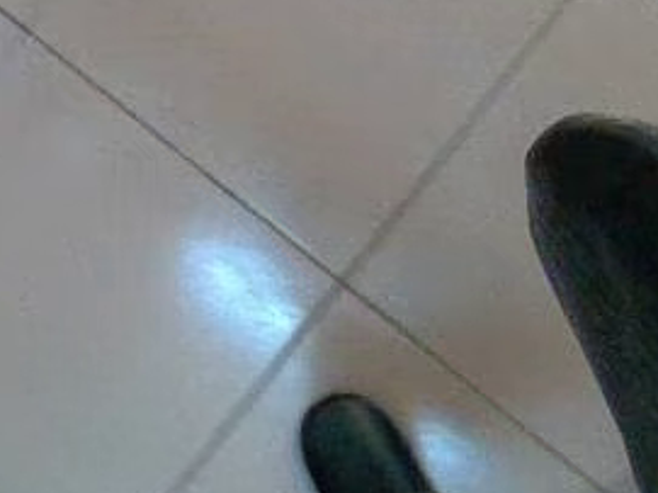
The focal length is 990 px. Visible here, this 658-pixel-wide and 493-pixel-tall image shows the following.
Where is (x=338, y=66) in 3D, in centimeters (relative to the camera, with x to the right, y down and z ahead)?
(0.6, -12.6, 69.3)

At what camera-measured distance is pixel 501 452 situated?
70.9 centimetres

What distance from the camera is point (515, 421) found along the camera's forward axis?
2.324 ft

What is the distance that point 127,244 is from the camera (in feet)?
2.292

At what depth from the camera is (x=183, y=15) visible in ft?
2.264

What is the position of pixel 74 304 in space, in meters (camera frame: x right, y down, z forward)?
(-0.182, 0.042, 0.699)

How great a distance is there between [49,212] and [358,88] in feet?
0.776

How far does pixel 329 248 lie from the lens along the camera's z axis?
27.57 inches

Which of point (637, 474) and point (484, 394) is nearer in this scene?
point (637, 474)

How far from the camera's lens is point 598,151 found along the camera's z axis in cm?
10.0

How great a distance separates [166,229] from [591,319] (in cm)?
61.4

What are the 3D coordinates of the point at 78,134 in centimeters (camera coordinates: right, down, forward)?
(-17.9, -7.9, 69.4)

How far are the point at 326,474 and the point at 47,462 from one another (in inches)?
7.73

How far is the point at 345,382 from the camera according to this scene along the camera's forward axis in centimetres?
70.6

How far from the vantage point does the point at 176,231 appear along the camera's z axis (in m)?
0.699

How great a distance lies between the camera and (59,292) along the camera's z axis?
27.51 inches

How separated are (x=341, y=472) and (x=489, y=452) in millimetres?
104

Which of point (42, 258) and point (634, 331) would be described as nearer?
point (634, 331)

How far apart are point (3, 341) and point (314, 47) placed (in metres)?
0.305

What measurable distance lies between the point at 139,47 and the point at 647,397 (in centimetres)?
63.9
